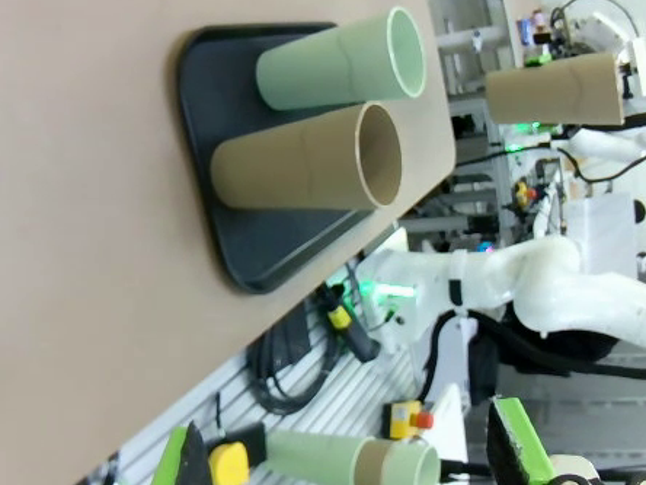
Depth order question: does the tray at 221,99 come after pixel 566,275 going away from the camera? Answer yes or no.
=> No.
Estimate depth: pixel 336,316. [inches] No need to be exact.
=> About 34 in.
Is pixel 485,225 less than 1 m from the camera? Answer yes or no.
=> No.
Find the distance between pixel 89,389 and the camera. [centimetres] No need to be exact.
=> 36 cm from the camera.
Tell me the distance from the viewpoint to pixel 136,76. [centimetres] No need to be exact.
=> I'd estimate 40 cm.
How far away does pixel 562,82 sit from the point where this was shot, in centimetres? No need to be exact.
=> Depth: 54 cm.
